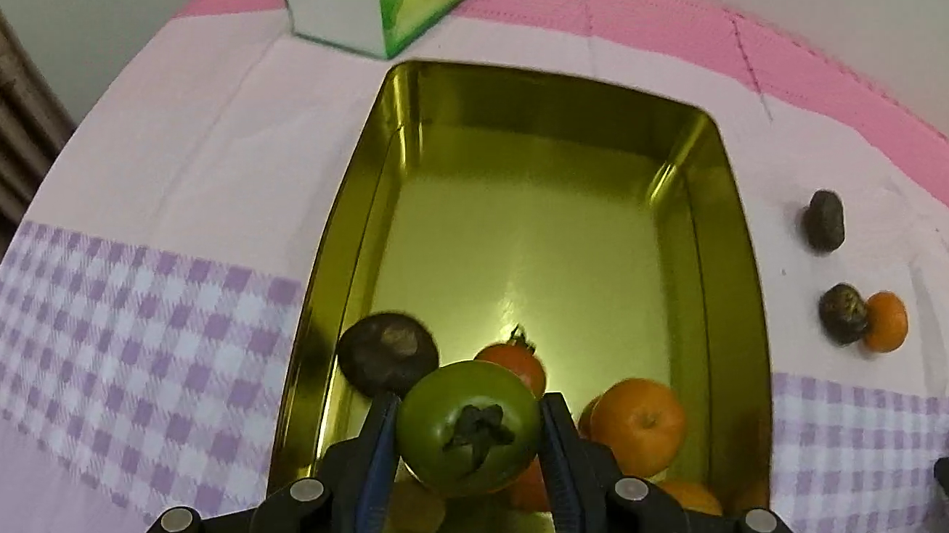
- Copying the photo's arrangement of the green tomato at pixel (470, 420) and the dark wrinkled fruit at pixel (825, 212) onto a shelf, which side would the green tomato at pixel (470, 420) occupy, right or left?
- Left.
- Turning the picture a quarter turn counterclockwise, is the dark wrinkled fruit at pixel (825, 212) then above or below the green tomato at pixel (470, 420)?
- Above.
- Is the claim 'the green tomato at pixel (470, 420) is nearer the camera than the dark wrinkled fruit at pixel (825, 212)' false?
- No.
